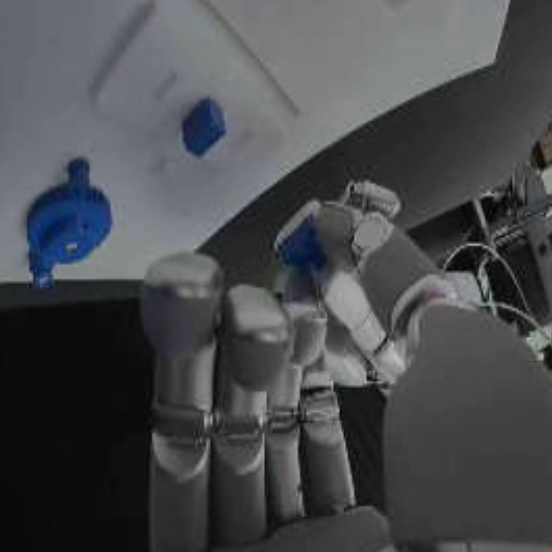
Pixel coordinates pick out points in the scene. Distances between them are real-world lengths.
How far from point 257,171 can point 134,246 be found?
4.96 inches

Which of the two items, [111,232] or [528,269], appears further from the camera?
[528,269]

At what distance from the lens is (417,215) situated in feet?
1.693

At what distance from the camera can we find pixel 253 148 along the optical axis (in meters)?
0.210

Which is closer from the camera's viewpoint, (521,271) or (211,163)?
(211,163)

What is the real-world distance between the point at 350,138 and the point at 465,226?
110.8 centimetres

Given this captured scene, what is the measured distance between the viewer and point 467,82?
0.636 feet

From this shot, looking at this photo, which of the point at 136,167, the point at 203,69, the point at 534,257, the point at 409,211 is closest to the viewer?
the point at 203,69

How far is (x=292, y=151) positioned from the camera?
230mm

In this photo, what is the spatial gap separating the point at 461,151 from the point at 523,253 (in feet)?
2.961

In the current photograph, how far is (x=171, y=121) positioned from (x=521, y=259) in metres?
1.238

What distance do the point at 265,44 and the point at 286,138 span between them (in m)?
0.081

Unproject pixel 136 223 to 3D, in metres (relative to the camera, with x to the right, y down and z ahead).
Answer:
(-0.118, -0.038, 0.230)

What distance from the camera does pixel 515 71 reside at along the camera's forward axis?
179mm

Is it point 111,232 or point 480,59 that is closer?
point 480,59

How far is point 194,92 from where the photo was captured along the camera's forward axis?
0.477ft

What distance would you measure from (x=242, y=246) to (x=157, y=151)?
0.671 feet

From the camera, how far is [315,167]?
0.268 metres

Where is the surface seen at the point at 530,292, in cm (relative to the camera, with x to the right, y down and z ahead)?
(99.1, 0.3, 80.8)

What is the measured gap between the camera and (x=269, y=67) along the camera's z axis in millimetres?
147

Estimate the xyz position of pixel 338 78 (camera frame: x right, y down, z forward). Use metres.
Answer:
(0.034, -0.104, 0.168)

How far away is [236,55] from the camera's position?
0.135 metres

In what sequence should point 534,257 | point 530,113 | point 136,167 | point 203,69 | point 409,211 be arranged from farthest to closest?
point 534,257
point 409,211
point 530,113
point 136,167
point 203,69
